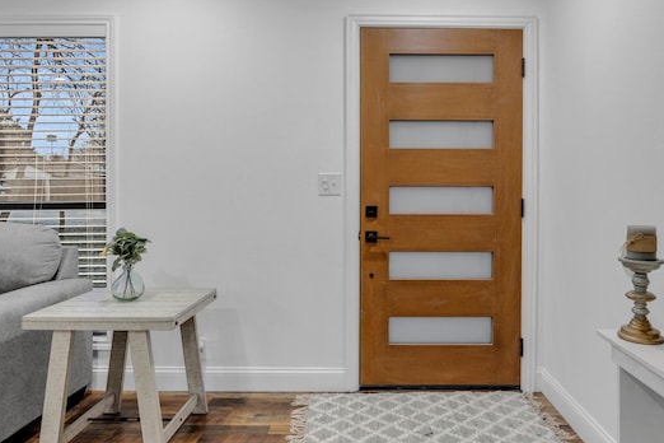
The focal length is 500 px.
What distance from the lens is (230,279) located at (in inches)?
110

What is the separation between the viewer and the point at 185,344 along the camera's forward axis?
7.95 feet

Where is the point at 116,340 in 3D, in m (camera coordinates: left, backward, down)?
(1.05, -2.44, 0.58)

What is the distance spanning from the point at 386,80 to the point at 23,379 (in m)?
2.27

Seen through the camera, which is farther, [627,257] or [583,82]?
[583,82]

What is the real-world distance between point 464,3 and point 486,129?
27.5 inches

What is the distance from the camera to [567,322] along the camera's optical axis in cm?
242

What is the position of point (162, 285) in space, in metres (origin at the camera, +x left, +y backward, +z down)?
(0.95, -2.79, 0.36)

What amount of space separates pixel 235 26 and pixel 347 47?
0.63 m

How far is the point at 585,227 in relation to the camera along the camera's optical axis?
221 centimetres

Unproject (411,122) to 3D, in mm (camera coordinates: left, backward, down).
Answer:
(-444, -2778, -550)

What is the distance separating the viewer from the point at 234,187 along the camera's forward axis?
2779 mm

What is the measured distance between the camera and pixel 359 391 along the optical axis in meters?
2.76

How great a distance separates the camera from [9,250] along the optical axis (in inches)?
92.8

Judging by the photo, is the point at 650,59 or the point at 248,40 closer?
the point at 650,59

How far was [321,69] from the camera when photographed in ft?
9.05

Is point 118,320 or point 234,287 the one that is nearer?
point 118,320

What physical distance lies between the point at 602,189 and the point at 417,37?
1.29m

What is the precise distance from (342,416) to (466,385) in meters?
0.78

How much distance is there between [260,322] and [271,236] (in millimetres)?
489

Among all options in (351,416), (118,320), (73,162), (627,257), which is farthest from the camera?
(73,162)

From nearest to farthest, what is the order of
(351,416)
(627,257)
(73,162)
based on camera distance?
(627,257) < (351,416) < (73,162)

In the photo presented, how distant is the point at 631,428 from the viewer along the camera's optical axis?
1.38m
